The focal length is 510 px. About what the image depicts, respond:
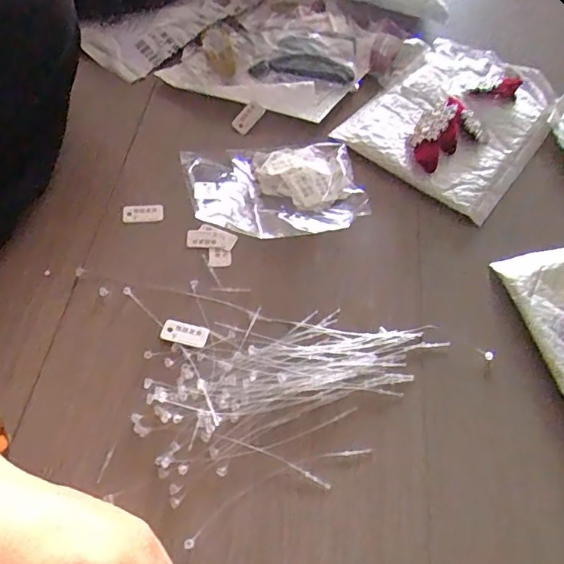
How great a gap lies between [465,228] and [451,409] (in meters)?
0.126

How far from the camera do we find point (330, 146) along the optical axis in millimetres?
358

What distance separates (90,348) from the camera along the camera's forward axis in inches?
10.97

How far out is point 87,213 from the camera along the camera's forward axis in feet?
1.087

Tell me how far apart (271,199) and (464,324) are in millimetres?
144

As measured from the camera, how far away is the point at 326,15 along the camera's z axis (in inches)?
16.99

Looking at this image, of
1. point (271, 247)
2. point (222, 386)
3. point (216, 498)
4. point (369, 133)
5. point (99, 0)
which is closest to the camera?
point (216, 498)

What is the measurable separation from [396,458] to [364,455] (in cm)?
1.7

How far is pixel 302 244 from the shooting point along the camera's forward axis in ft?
1.029

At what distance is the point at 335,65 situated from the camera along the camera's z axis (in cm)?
40.5

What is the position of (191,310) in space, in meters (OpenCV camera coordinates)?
(-0.052, 0.016, 0.292)

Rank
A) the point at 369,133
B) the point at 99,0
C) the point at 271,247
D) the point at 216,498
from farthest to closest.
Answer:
the point at 99,0
the point at 369,133
the point at 271,247
the point at 216,498

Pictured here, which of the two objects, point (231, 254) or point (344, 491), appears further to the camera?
point (231, 254)

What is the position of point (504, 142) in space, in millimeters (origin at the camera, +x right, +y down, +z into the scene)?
(169, -106, 385)

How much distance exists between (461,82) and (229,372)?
316mm

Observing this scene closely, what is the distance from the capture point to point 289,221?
1.063 feet

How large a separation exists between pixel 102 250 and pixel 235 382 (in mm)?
120

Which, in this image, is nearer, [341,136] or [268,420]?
[268,420]

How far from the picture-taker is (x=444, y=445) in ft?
0.872

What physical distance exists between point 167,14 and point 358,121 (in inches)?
7.60

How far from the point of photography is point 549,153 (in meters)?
0.384

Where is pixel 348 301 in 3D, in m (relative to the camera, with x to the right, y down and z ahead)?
(0.040, 0.012, 0.302)
